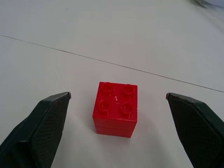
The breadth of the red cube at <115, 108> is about 1.2 inches.
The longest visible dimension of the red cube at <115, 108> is 1.8 inches.
